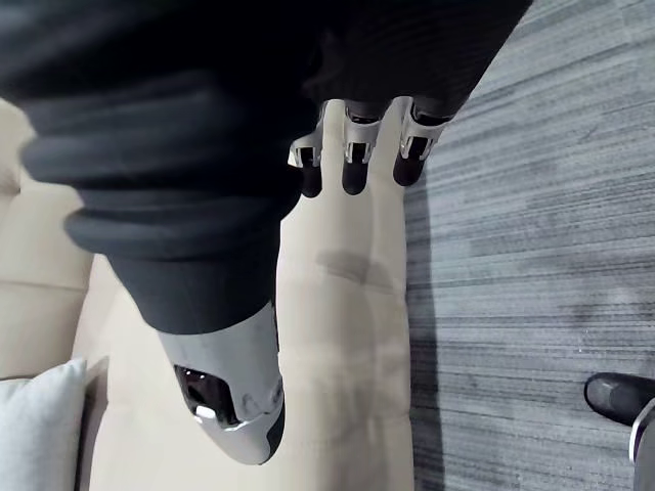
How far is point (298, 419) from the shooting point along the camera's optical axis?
0.301 meters

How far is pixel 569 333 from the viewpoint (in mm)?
502

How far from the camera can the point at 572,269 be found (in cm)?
52.0

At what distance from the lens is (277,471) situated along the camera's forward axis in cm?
28.6

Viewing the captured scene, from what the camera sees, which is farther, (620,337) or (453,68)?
(620,337)

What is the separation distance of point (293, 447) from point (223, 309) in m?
0.291

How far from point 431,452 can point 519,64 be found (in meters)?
0.806

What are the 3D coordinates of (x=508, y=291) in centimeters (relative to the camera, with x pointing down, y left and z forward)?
(6.3, -34.4, 56.3)

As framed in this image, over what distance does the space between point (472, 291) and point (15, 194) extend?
1.032 meters

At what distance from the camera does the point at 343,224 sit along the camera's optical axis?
1.281 feet

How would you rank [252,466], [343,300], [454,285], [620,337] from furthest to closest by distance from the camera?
[454,285]
[620,337]
[343,300]
[252,466]

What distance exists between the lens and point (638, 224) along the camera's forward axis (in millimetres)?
485

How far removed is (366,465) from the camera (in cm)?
34.8

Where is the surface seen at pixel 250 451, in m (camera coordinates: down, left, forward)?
(0.050, 0.018, 0.079)

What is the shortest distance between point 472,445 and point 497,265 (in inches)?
12.72

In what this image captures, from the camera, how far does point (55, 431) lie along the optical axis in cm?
46.4

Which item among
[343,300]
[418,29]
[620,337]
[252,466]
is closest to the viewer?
[418,29]

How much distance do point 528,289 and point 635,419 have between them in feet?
0.739

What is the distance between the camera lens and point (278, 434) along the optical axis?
8.3 centimetres

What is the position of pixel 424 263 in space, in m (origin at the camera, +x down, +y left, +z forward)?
(0.014, -0.225, 0.663)

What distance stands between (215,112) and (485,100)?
80.8 cm

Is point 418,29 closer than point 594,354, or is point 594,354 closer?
point 418,29

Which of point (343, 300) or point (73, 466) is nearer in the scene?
point (343, 300)
